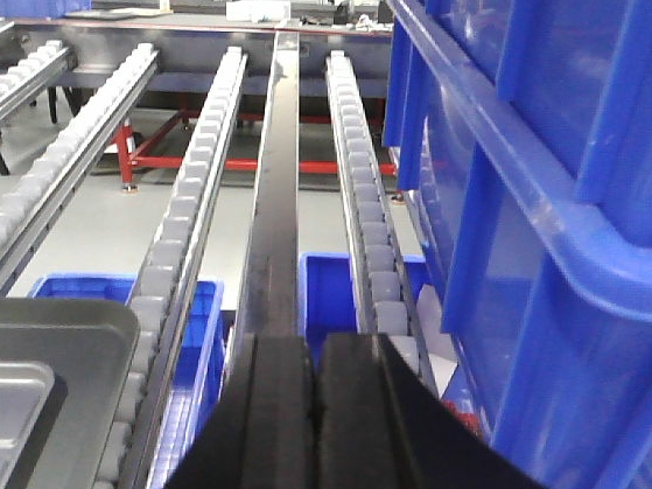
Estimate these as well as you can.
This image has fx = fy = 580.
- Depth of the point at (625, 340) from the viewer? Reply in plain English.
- I'd say 7.7 inches.
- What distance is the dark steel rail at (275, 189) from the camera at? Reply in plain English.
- The camera is 22.5 inches from the dark steel rail at (275, 189).
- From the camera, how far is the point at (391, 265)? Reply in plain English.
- Its depth is about 18.2 inches.
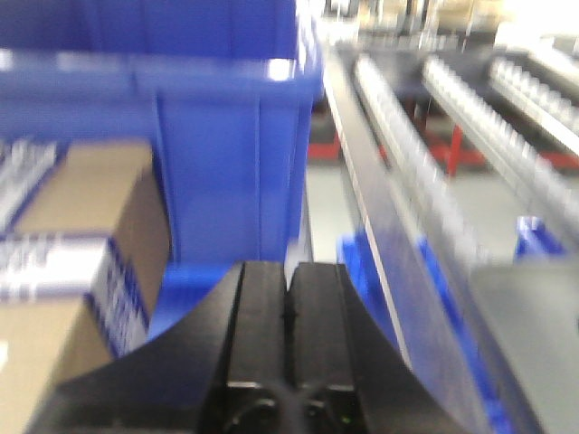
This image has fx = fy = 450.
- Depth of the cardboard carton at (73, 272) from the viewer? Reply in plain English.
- I'd say 9.0 inches.
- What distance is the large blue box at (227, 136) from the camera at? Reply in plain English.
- The camera is 11.8 inches from the large blue box at (227, 136).
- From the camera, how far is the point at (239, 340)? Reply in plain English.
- Its depth is about 3.4 inches.
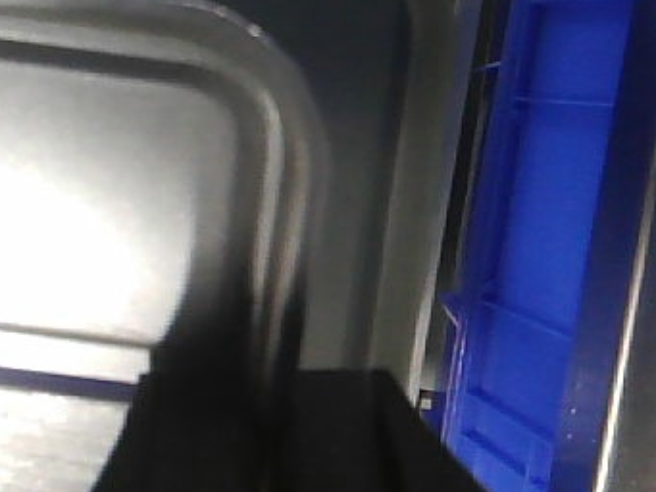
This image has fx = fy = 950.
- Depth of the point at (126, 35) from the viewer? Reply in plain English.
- I'd say 5.1 inches.
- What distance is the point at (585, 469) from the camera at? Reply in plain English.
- The camera is 10.0 inches from the point at (585, 469).
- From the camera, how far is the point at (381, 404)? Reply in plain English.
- Its depth is about 4.2 inches.
